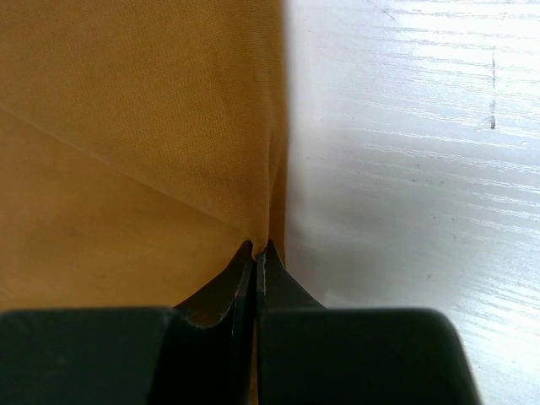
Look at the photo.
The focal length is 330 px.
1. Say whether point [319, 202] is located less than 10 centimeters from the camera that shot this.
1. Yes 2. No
2
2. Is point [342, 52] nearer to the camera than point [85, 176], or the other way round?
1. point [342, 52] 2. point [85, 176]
1
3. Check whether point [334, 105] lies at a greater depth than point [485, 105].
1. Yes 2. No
1
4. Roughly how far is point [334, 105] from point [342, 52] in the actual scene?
2.0 centimeters.
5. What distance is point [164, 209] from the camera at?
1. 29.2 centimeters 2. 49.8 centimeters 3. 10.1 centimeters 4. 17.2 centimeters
4
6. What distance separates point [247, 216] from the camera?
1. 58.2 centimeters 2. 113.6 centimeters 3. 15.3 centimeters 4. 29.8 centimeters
3
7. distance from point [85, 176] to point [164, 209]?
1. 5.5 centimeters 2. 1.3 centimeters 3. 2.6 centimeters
1
